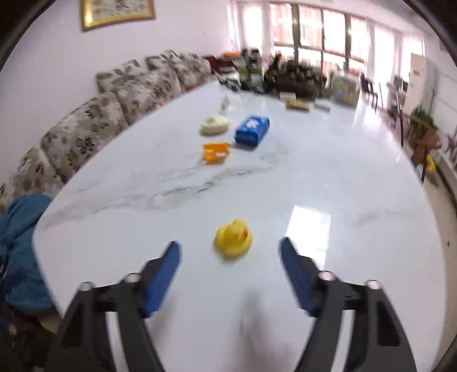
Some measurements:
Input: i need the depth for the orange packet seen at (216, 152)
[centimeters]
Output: 27.6 cm
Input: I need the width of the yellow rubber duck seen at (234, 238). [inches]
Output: 1.6 in
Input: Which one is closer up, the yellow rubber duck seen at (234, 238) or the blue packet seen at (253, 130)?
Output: The yellow rubber duck
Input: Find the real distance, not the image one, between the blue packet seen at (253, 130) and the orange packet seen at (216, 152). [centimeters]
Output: 7.4 cm
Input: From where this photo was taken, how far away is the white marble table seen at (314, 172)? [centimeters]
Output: 24.2 cm
